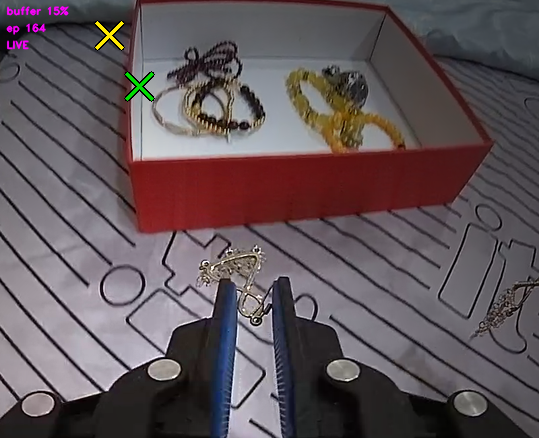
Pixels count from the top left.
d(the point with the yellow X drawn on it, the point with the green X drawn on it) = 99 millimetres
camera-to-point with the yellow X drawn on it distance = 347 millimetres
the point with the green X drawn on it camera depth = 301 millimetres
